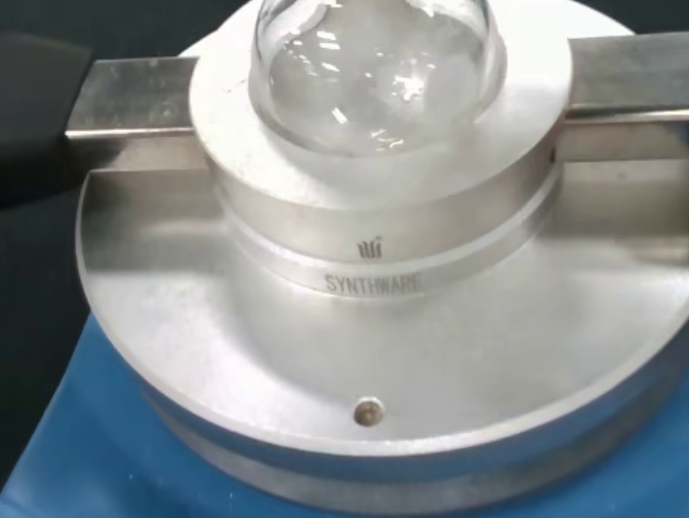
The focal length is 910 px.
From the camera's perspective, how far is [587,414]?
0.550 ft

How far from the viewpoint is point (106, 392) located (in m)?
0.215

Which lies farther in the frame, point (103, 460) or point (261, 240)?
point (103, 460)

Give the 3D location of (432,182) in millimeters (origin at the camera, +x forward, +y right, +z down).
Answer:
(165, 16, -14)

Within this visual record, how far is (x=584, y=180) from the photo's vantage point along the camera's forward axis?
19.4cm

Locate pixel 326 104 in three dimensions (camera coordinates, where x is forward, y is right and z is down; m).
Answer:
(0.169, -0.003, -0.029)

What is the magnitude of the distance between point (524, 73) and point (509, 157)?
0.84 inches

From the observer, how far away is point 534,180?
6.94 inches

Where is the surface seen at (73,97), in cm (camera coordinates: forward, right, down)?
(19.5, -5.8, -3.5)

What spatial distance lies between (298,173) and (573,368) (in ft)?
0.204

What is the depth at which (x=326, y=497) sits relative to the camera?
0.599 ft

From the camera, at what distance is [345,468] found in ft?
0.557

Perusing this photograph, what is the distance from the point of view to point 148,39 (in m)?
0.400

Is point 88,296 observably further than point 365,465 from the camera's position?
Yes

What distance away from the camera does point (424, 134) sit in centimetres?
16.9

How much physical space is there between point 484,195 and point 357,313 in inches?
1.37

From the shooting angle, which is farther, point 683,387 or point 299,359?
point 683,387

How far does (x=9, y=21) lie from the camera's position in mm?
421

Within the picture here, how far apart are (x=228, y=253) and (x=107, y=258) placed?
0.026 meters

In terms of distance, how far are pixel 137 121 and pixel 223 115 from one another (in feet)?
0.071

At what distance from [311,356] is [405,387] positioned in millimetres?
19
